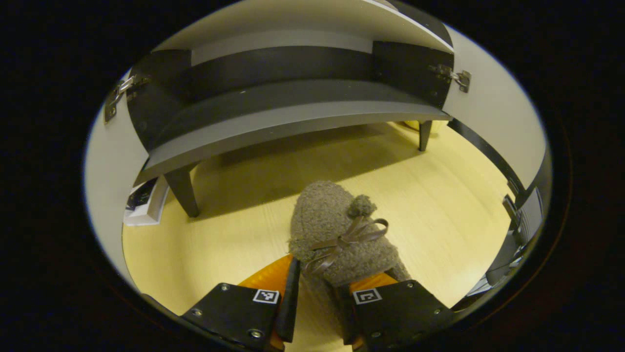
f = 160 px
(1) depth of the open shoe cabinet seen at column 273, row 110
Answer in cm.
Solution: 14.5 centimetres.
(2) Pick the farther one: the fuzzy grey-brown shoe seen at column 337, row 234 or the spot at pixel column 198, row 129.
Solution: The spot at pixel column 198, row 129.
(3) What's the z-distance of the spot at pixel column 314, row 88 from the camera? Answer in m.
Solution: 0.210 metres.
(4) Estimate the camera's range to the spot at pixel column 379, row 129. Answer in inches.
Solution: 12.8 inches.
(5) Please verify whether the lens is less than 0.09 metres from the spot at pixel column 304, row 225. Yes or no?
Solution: No.
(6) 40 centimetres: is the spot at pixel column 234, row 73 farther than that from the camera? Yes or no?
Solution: No.
